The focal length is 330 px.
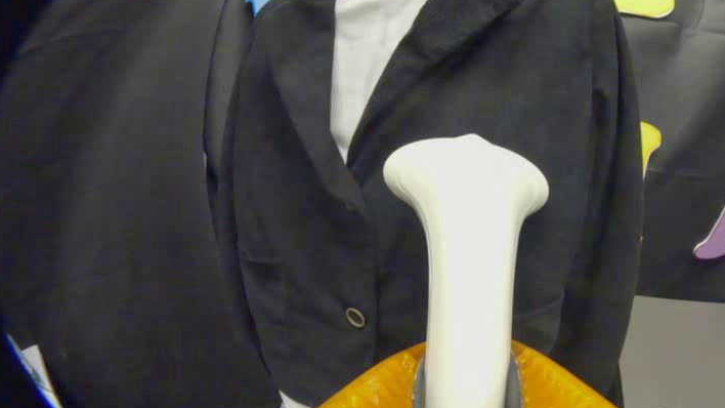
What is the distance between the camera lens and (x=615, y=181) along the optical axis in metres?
0.218

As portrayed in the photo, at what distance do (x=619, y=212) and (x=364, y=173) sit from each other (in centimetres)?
22.7

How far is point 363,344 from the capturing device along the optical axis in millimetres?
295

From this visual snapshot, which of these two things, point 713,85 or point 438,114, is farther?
point 713,85

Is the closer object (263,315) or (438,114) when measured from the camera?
(438,114)

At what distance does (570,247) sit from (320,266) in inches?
8.85

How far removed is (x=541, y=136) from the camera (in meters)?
0.216

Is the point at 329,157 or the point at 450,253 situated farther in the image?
the point at 329,157

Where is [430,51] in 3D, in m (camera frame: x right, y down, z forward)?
(0.043, -0.135, 0.226)

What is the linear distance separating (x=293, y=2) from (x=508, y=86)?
0.245 meters

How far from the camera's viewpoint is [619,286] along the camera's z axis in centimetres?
21.8

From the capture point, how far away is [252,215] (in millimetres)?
347

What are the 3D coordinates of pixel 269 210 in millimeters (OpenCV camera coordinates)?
(-97, 7, 331)

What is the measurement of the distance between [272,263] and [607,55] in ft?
1.284

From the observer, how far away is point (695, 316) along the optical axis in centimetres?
25.3

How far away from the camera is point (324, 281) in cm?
30.9

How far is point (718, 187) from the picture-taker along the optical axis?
380mm
